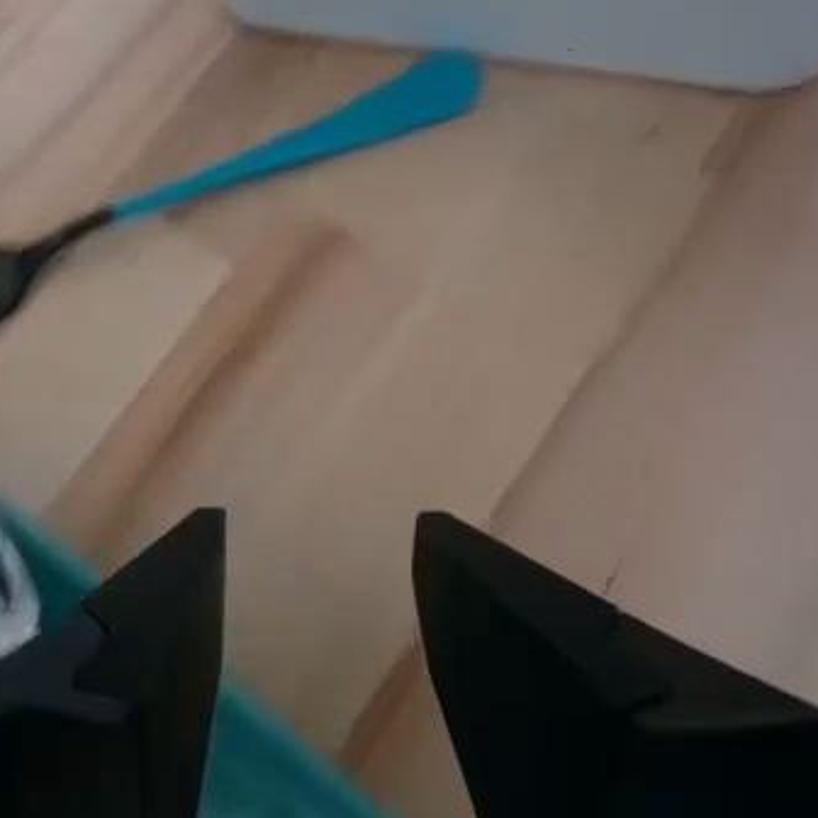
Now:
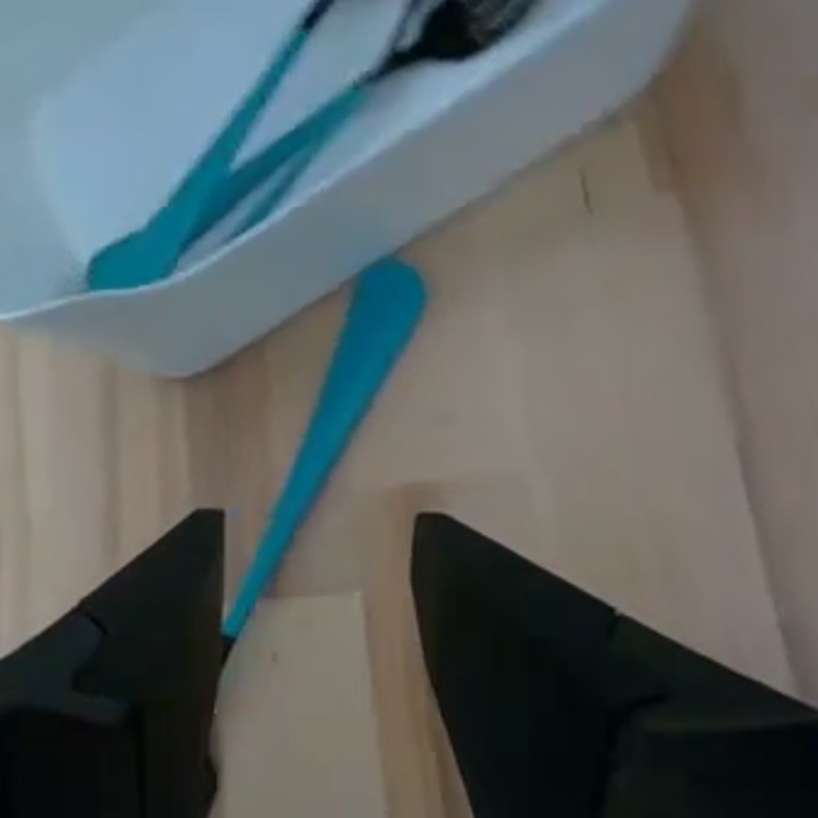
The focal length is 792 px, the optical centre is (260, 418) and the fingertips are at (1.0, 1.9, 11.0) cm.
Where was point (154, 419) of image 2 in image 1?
[201, 31]
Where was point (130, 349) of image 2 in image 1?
out of view
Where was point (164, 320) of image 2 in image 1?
out of view
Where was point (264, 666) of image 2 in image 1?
[118, 261]
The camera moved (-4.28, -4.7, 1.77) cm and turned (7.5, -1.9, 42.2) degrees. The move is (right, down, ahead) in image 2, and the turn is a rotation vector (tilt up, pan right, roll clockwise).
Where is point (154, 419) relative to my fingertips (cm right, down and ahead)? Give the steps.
Same point in image 1: (201, 31)
Lens distortion: small
Corrected for the turn = (201, 31) rotated by (-7.5, 1.9, -42.2) degrees = (31, 267)
Parallax in y = 267 - 419 = -152 px
Pixels from centre = 267 - 418 = -151 px
Depth = (focal length * move down - pixels from centre * move ahead) / parallax = (792 * (-4.7) - (-151) * 1.77) / (-152) = (-3722.4 - (-267.27)) / (-152) = -3455.13 / (-152) = 22.7 cm
Right of the camera = (x - centre x) * depth / focal length = (154 - 260) * 22.7 / 792 = -3.0 cm
Down from the camera = (y - centre y) * depth / focal length = (419 - 418) * 22.7 / 792 = 0.0 cm
From the fingertips = (right, down, depth) - fingertips = (-3.0, 0.0, 22.7) - (1.0, 1.9, 11.0) = (-4.0, -1.9, 11.7) cm
Is that point where the fingertips would close? no
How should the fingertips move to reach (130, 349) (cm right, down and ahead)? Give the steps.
Same point in image 1: out of view, so can't triangulate
Depth: about 19.5 cm
Right of the camera = (x - centre x) * depth / focal length = (130 - 260) * 19.5 / 792 = -3.2 cm
Down from the camera = (y - centre y) * depth / focal length = (349 - 418) * 19.5 / 792 = -1.7 cm
From the fingertips = (right, down, depth) - fingertips = (-3.2, -1.7, 19.5) - (1.0, 1.9, 11.0) = (-4.2, -3.6, 8.5) cm
Is that point where the fingertips would close? no
